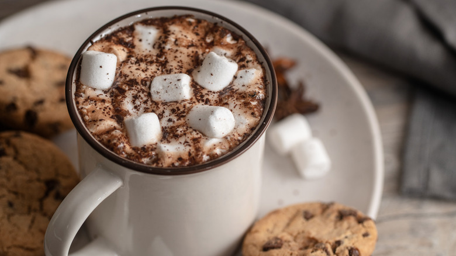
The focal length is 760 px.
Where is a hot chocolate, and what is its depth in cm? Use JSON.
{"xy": [171, 90], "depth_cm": 28.3}
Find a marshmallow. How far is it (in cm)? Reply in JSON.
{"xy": [211, 120], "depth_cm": 27.1}
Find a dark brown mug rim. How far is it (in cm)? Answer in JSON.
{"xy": [178, 169], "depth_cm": 26.3}
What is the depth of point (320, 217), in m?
0.32
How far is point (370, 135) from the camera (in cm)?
37.6
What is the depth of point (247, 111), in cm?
28.1
